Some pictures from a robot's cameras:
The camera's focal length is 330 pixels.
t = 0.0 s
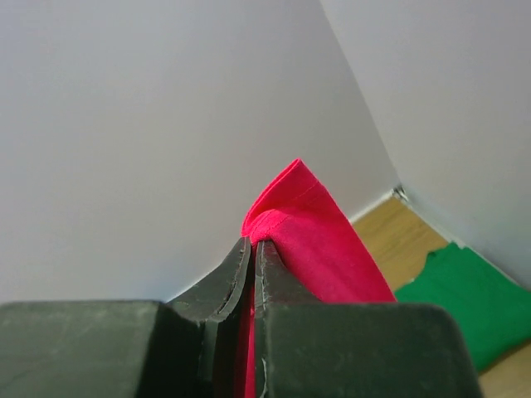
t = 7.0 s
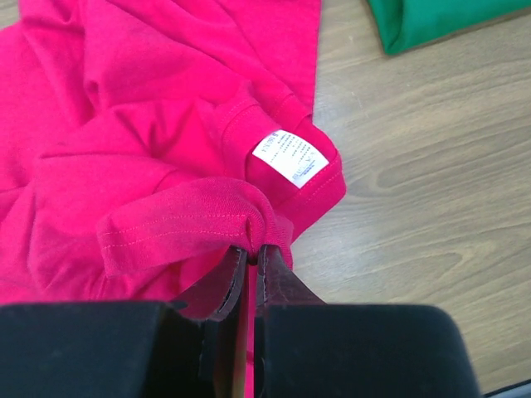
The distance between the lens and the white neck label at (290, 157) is 192 millimetres.
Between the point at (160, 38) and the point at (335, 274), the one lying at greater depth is the point at (335, 274).
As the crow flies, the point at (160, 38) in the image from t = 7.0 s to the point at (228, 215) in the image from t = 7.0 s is 136 millimetres.
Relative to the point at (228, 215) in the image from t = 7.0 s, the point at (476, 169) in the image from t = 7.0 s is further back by 111 millimetres.
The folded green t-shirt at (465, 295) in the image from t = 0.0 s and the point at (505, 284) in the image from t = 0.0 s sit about 63 millimetres from each other.
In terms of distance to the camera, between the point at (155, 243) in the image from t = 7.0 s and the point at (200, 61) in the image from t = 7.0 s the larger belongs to the point at (200, 61) in the image from t = 7.0 s.
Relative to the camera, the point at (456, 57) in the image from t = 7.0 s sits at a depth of 244 millimetres.
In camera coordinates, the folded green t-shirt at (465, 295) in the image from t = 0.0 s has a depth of 555 millimetres.
